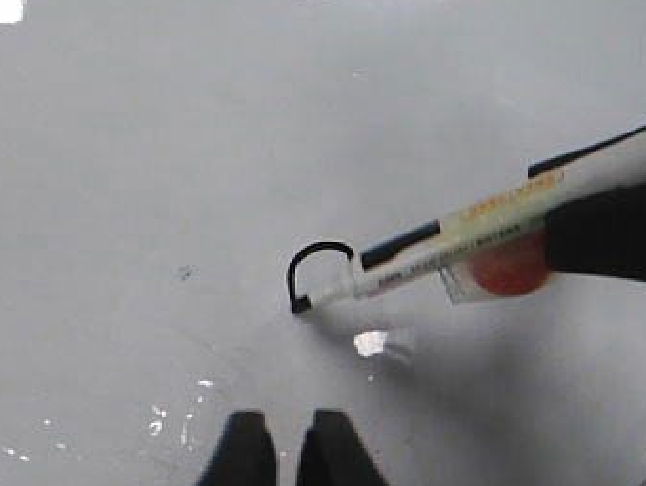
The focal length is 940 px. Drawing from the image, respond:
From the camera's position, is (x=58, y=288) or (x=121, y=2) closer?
(x=58, y=288)

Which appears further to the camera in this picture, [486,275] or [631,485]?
[631,485]

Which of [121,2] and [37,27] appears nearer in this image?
[37,27]

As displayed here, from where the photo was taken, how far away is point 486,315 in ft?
1.241

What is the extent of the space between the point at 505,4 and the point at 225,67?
0.175 metres

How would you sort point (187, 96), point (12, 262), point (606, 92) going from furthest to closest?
point (606, 92)
point (187, 96)
point (12, 262)

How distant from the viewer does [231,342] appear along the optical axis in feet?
0.966

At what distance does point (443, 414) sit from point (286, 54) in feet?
0.472

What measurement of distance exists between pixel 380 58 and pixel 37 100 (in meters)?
0.149

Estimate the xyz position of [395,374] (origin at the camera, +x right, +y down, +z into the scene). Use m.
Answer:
(0.026, 0.047, 0.339)

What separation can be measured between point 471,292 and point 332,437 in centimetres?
21.2

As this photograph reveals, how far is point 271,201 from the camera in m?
0.317

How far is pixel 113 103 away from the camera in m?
0.282

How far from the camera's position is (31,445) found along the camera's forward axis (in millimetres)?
245

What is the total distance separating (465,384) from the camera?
36.3 centimetres

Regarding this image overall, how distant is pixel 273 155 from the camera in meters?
0.321

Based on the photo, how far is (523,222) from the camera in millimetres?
287

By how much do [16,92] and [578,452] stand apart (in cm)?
27.0

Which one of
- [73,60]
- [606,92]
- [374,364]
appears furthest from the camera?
[606,92]

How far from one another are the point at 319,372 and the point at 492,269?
0.219ft

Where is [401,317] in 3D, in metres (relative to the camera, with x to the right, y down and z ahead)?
(0.029, 0.027, 0.347)

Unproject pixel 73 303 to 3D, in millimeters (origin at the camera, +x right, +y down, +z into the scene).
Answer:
(-70, 17, 261)

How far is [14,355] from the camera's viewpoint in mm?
247
